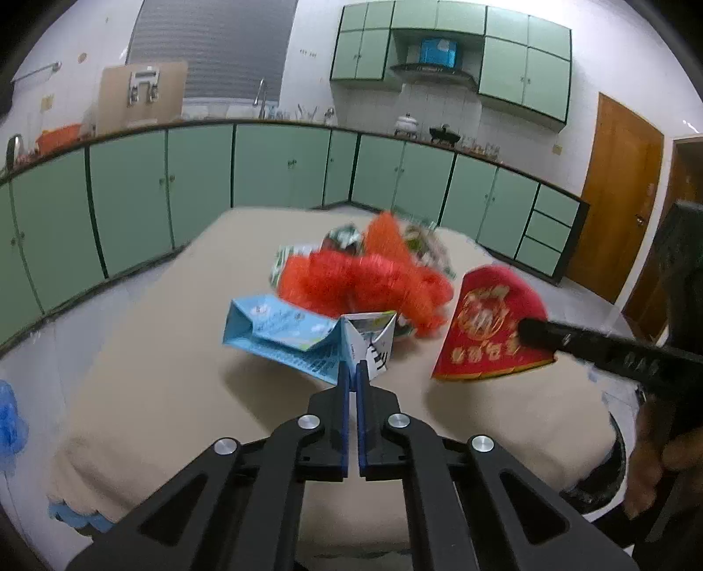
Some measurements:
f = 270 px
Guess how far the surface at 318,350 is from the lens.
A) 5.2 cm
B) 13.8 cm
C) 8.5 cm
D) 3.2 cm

B

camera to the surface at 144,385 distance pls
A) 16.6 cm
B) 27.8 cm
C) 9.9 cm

A

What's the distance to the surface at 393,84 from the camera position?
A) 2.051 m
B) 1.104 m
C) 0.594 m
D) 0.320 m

A

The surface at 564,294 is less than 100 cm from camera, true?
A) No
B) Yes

A

